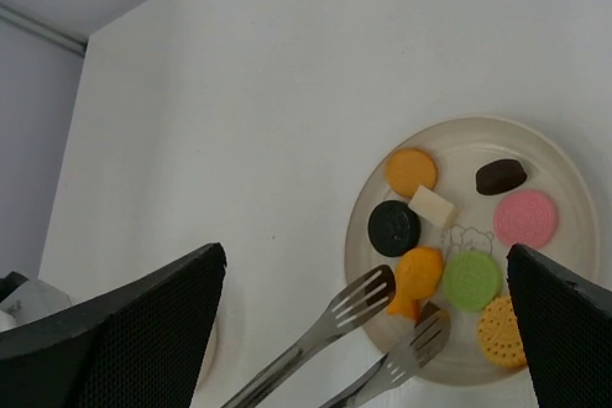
- Left/right offset of the plate at [573, 172] with respect to the end effector (m)? A rough figure will do.
- 0.14 m to the right
- Left/right offset of the food at [472, 280] with respect to the end effector (m)? A rough figure will do.
- 0.07 m to the right
- For this image, determine the depth of the plate at [573, 172]. Give it in m. A rough figure will do.
- 0.32 m
- What distance is the food at [472, 280] from the camera at (m)? A rough figure will do.
- 0.35 m
